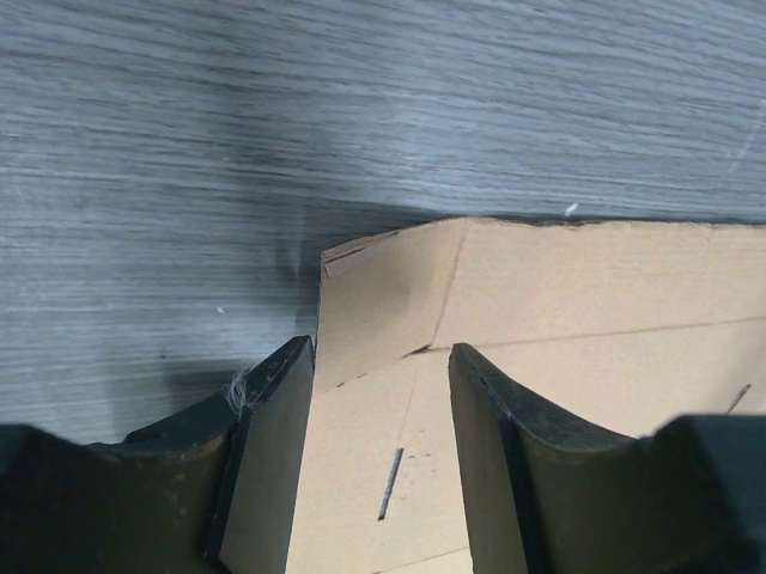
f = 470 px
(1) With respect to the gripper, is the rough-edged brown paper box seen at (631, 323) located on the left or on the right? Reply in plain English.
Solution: My answer: right.
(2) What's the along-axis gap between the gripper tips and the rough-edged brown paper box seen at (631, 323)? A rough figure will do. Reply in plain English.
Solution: Roughly 5 centimeters.
